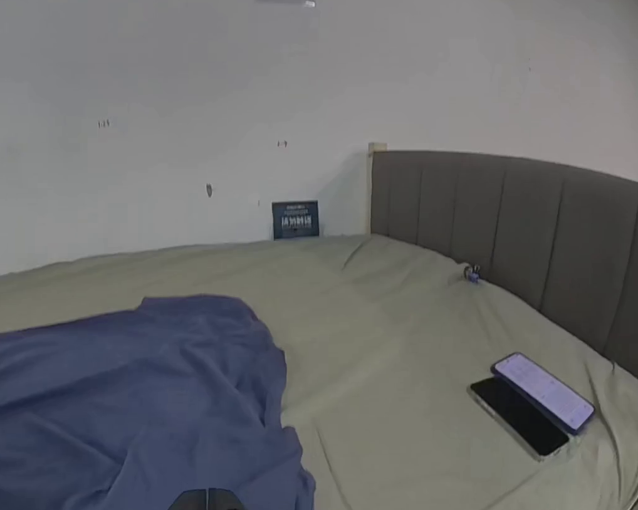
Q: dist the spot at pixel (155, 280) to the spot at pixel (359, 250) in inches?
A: 21.8
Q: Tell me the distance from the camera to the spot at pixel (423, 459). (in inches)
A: 12.3
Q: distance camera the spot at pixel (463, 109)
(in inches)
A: 59.5
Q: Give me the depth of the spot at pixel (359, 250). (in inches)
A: 39.9
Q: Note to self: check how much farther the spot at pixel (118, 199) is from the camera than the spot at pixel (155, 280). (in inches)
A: 13.2
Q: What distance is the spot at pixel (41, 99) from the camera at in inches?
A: 36.0
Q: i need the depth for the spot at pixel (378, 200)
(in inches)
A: 50.0
